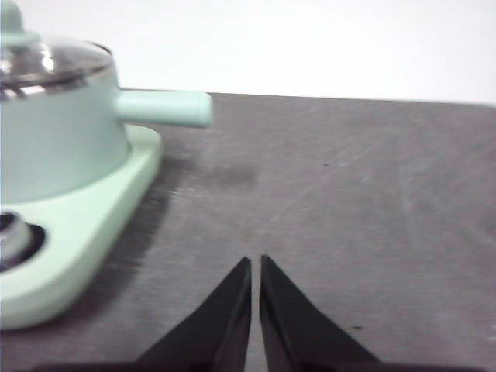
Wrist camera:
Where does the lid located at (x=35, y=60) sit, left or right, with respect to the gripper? left
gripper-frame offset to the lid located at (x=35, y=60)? 16.1 cm to the left; 6.5 cm up; 16.8 cm forward
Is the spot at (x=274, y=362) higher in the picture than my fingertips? no
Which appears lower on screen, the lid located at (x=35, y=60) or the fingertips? the fingertips
